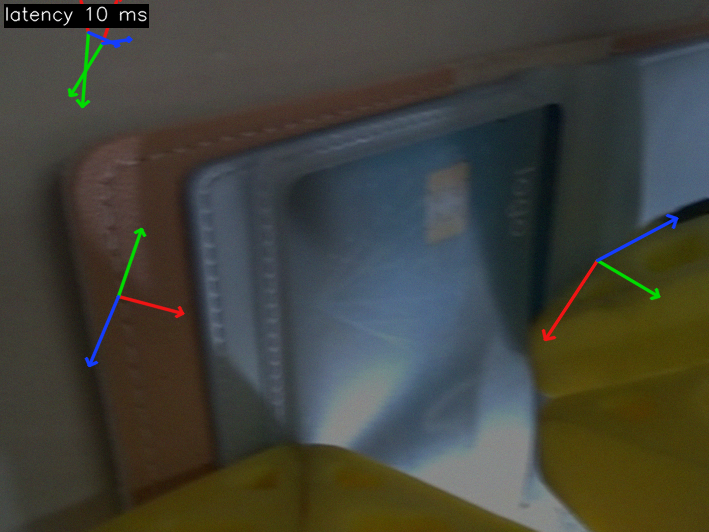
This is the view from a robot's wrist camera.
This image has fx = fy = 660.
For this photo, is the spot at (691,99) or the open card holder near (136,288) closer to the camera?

The open card holder near (136,288)

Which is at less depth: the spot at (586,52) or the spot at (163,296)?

The spot at (163,296)

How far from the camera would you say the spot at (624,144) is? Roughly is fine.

About 127mm

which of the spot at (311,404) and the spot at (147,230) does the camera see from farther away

The spot at (311,404)

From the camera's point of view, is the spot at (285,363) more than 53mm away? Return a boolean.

True

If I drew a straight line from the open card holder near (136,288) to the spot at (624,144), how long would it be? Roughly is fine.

About 96mm

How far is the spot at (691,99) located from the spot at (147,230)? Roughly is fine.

About 117mm

